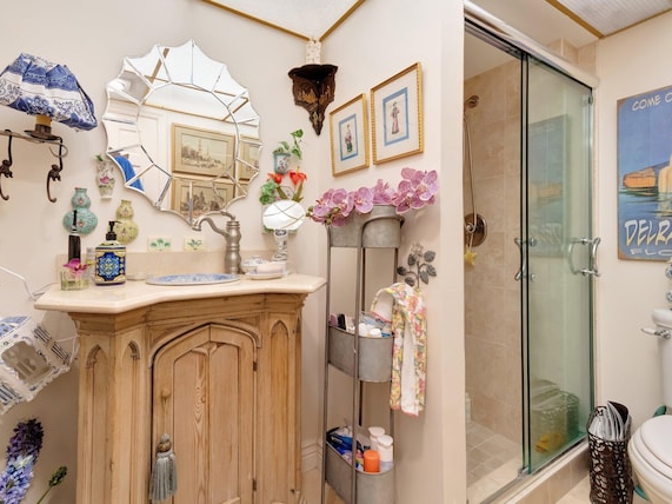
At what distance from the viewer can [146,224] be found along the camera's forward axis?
4.36 feet

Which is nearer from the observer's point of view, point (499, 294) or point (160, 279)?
point (160, 279)

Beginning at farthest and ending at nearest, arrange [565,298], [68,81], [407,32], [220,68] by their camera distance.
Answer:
[565,298] → [220,68] → [407,32] → [68,81]

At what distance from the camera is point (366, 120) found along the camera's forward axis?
4.83 ft

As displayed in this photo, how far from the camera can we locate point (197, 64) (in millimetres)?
1438

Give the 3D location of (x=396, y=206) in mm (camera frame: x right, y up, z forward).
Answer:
(214, 163, 1184)

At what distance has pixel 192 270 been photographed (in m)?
1.42

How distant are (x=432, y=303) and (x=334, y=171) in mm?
849

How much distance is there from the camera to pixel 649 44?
1644mm

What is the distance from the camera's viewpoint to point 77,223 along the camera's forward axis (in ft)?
3.83

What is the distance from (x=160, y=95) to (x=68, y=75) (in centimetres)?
35

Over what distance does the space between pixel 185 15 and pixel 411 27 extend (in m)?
0.99

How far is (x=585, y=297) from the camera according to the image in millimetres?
1836

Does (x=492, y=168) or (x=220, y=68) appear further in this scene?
(x=492, y=168)

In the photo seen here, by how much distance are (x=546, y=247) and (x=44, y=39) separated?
2.30m

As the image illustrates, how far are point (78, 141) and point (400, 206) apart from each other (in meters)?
1.22

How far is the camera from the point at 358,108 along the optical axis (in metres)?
1.50

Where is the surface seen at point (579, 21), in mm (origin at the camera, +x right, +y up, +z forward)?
(1195, 1132, 1652)

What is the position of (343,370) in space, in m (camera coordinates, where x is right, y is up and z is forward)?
(0.03, -0.45, 1.26)

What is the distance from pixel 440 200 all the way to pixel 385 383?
2.71ft

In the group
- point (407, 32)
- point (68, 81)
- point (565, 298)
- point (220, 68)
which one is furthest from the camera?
point (565, 298)

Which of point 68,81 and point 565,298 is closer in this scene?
point 68,81

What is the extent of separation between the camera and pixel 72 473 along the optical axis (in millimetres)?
1192
